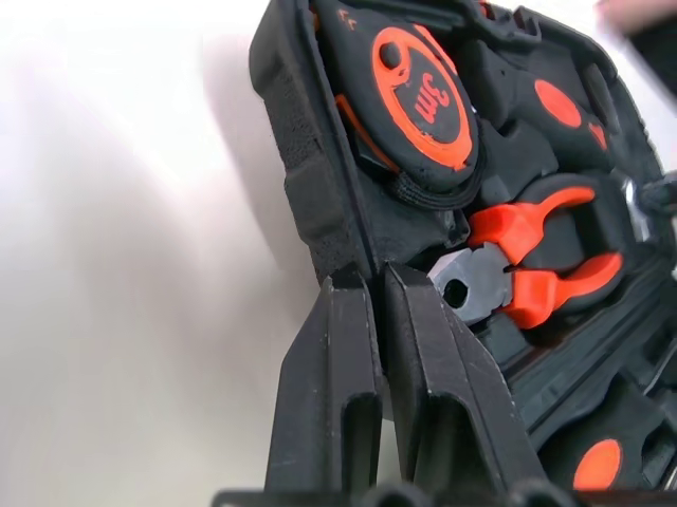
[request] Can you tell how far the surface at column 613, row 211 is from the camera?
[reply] 6.6 in
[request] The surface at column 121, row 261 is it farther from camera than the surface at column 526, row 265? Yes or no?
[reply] No
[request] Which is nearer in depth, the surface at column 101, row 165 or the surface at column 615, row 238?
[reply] The surface at column 101, row 165
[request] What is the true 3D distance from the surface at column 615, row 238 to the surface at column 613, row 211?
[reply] 0.5 in
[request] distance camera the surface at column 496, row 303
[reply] 4.8 in
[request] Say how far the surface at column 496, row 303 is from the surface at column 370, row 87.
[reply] 2.8 in
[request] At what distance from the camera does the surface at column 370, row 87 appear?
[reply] 4.1 in
